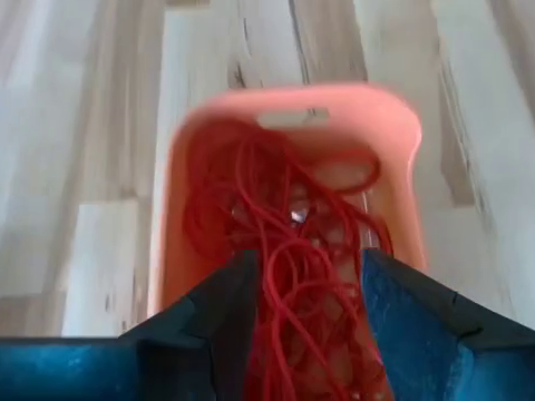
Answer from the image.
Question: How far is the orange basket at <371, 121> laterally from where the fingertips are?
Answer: Roughly 1.2 inches right.

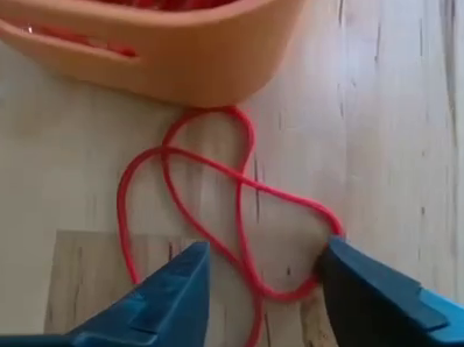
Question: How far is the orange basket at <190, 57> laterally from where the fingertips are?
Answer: Roughly 0.8 inches left.

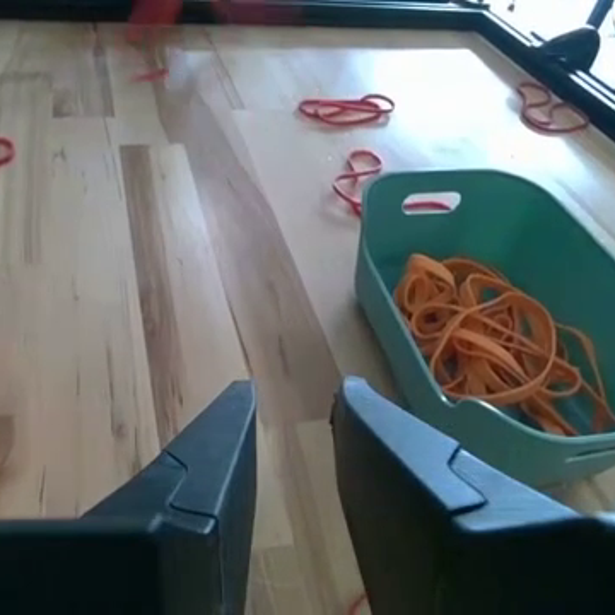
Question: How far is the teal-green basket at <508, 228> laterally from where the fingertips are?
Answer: Roughly 5.1 inches right.

